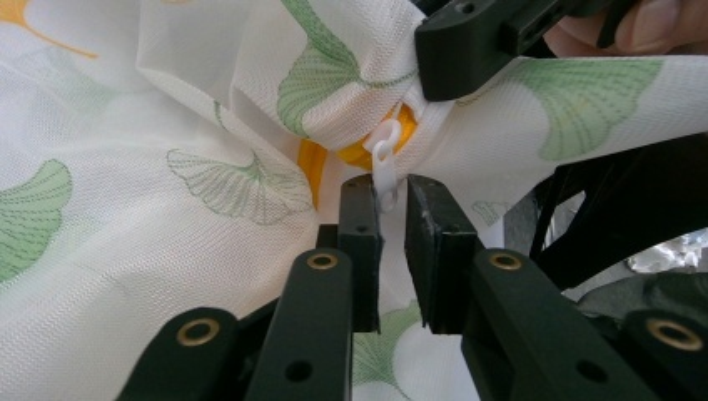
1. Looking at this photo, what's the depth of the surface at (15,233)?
about 0.111 m
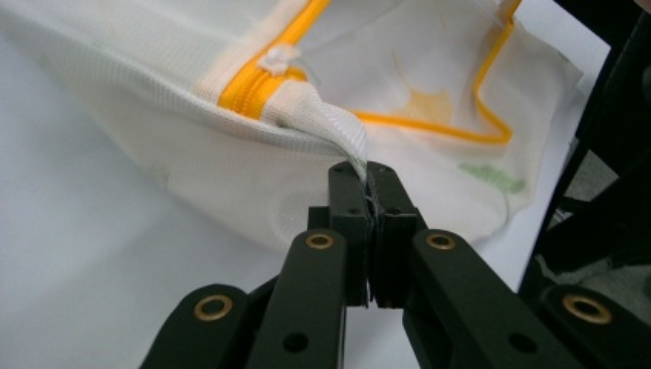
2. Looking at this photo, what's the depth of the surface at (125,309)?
about 0.122 m
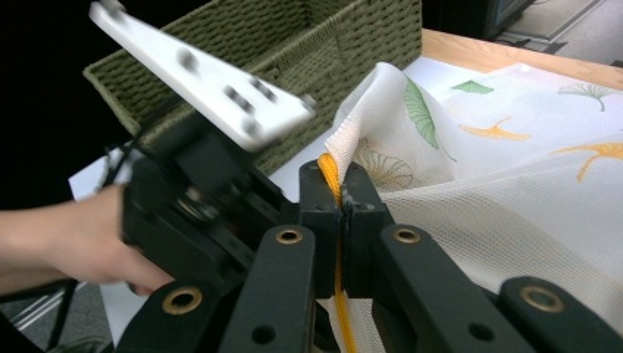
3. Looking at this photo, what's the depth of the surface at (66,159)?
about 0.837 m
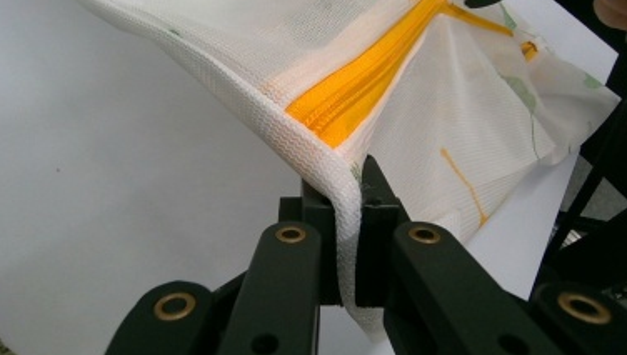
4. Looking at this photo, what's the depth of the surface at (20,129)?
about 0.140 m
